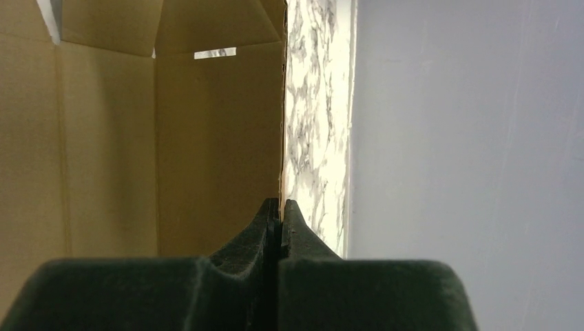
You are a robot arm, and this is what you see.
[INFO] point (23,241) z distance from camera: 14cm.
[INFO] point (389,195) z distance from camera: 54cm.
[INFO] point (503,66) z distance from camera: 41cm.
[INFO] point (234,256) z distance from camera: 8cm.
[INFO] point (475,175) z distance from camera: 46cm.
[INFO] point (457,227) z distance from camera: 49cm.
